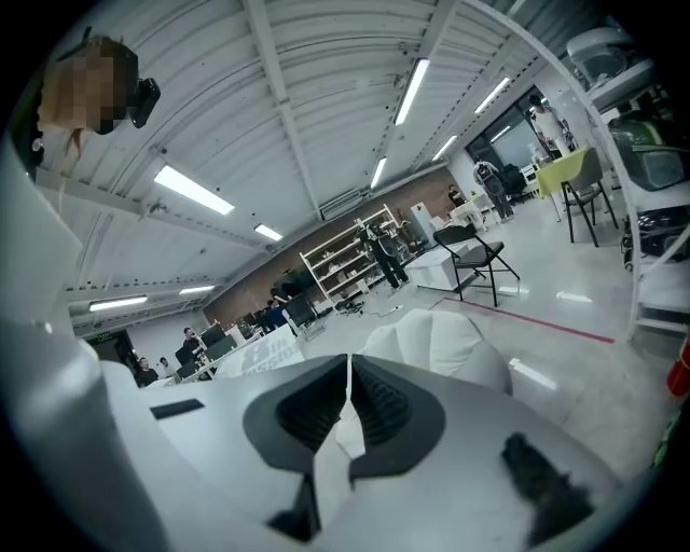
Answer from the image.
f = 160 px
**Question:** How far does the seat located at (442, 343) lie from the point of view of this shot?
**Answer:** Maybe 62.2cm.

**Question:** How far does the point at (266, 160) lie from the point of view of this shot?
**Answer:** Maybe 205.8cm.

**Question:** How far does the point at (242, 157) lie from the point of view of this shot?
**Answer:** Maybe 173.5cm.

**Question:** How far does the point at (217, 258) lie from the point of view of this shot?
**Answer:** Maybe 369.4cm.

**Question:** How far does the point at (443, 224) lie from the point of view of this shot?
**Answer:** Maybe 477.4cm.

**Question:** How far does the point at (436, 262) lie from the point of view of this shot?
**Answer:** Maybe 183.9cm.

